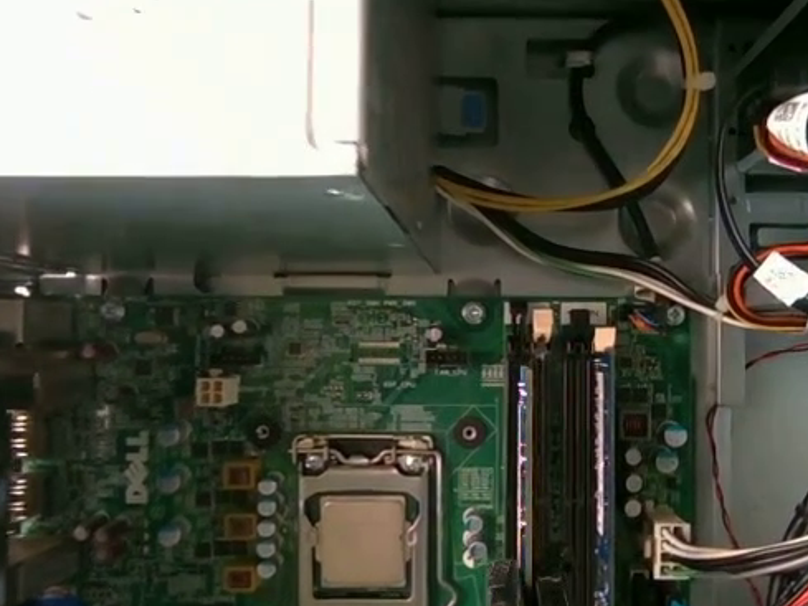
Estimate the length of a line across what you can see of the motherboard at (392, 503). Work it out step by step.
Actual size: about 22.9 cm
Edges: (54, 510), (692, 497)
Apparent size = sqrt((692 - 54)^2 + (510 - 497)^2) = 638 px
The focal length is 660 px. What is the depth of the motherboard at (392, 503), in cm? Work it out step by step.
Distance from the camera = focal length * actual size / apparent size = 660 * 22.9 / 638 = 23.7 cm
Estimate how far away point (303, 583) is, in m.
0.231
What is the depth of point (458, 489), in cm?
23.6
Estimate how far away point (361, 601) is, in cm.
23.1
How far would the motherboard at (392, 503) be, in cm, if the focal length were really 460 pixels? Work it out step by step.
Distance from the camera = focal length * actual size / apparent size = 460 * 22.9 / 638 = 16.5 cm
